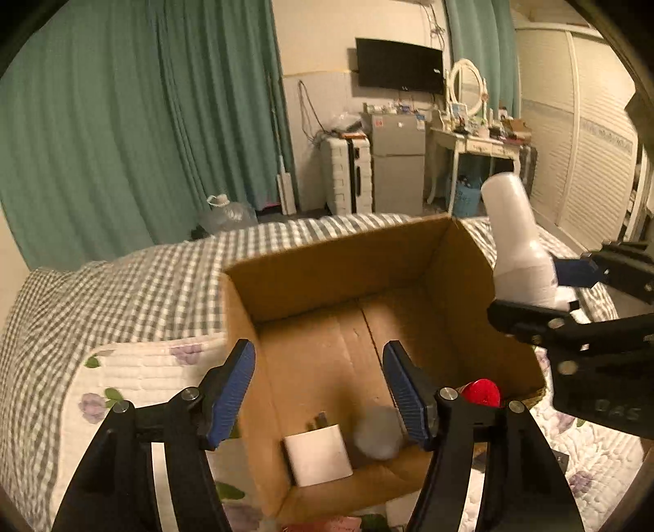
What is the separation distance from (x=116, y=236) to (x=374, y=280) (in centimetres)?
128.4

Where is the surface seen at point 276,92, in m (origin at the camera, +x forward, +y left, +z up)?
(1.500, 0.309, 1.420)

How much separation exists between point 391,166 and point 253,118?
3.710 ft

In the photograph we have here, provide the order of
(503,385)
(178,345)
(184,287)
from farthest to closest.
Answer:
(184,287), (178,345), (503,385)

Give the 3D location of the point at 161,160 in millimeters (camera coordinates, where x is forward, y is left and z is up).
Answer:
(1381, 1100, 846)

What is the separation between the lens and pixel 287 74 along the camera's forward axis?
55.58 inches

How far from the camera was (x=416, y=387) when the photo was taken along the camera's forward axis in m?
0.081

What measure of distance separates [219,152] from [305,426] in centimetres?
210.5

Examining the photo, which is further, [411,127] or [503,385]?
[411,127]

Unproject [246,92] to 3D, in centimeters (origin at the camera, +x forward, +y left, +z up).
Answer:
(149.0, 54.6, 144.9)

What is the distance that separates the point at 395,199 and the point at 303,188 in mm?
774

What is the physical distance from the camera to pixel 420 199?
1.751m

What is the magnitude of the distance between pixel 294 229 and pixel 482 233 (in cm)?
35.1

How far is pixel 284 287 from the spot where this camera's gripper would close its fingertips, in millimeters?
102

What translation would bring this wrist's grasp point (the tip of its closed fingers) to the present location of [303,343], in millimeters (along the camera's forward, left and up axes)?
(128, 14, -32)

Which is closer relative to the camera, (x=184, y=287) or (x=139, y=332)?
(x=139, y=332)

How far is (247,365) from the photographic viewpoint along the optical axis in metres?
0.107

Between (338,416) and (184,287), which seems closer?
(338,416)

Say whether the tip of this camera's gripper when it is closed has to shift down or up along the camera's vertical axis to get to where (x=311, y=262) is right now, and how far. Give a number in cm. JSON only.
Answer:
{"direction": "up", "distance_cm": 4.9}

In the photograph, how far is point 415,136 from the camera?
4.694 feet

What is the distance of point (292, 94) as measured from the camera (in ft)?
4.939

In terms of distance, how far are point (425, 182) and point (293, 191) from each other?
1.145 meters

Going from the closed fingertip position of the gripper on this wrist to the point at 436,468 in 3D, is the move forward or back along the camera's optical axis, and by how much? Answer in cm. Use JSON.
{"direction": "back", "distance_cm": 8.5}

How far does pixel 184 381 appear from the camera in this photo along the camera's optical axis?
23.6cm

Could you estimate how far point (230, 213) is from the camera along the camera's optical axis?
54.84 inches

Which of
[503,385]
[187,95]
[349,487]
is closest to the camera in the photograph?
[349,487]

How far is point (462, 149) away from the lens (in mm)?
1389
